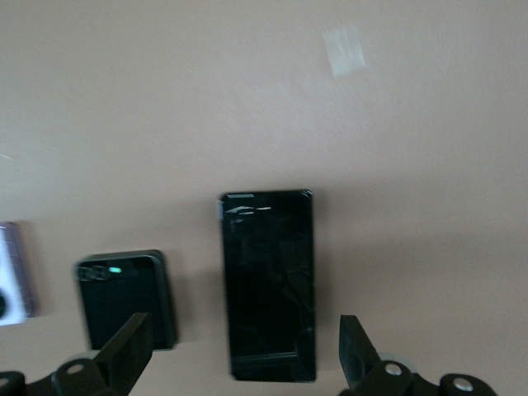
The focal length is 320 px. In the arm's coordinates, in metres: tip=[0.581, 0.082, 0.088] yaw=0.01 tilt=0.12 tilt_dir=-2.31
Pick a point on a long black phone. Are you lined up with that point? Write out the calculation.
Long black phone: pixel (268, 284)
Going straight down, the gripper lands at: (260, 267)
Gap right in the picture ≈ 0.005 m
Gap up in the picture ≈ -0.013 m
Picture right, in the arm's axes = (cos(yaw), sin(yaw)) = (cos(0.01), sin(0.01)) = (1.000, 0.010)
Picture up, in the arm's axes = (-sin(yaw), cos(yaw)) = (-0.010, 1.000)
Move = gap right × picture right + gap up × picture up = 0.005 × (1.000, 0.010) + (-0.013) × (-0.010, 1.000) = (0.005, -0.013) m
New position = tip + move = (0.581, 0.082) + (0.005, -0.013) = (0.586, 0.069) m
Length of the move = √(0.005² + (-0.013)²) = 0.014 m
Lined up (within 0.02 m)? 0.014 < 0.02, so yes
